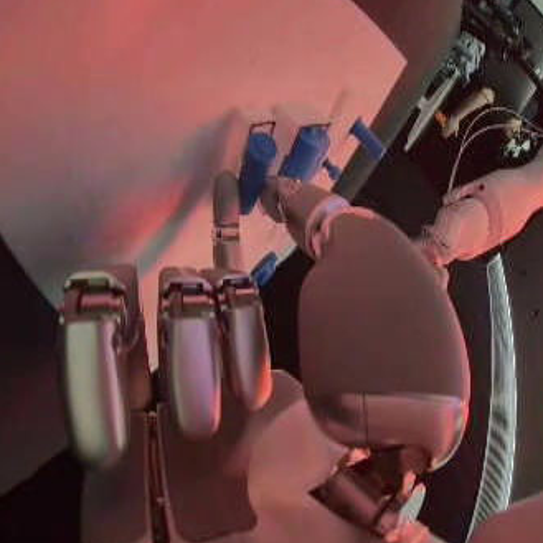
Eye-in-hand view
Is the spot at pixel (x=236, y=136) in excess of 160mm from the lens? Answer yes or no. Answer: no
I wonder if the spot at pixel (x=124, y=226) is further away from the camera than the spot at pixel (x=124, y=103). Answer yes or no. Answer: yes
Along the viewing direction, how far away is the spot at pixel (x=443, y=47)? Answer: Maybe 302mm.
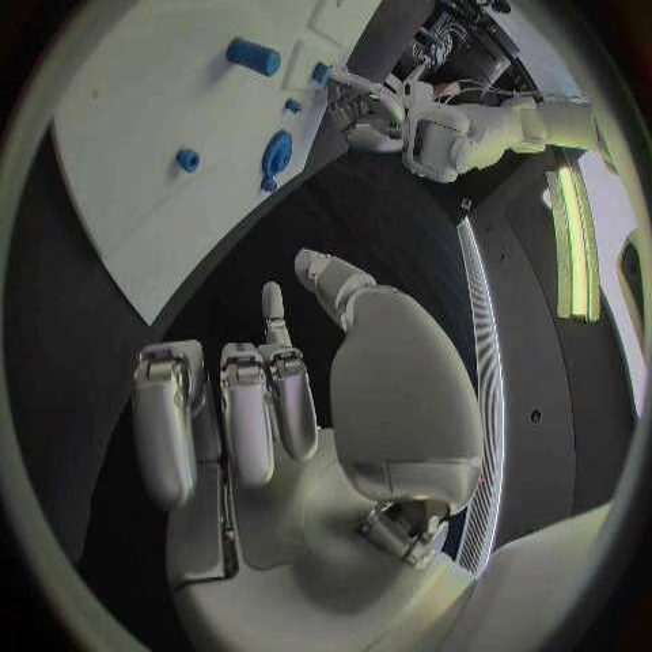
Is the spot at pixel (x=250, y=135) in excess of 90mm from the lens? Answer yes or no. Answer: yes
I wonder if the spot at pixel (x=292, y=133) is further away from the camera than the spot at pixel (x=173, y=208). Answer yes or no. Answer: yes
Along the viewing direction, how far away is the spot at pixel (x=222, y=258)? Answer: Maybe 294mm.
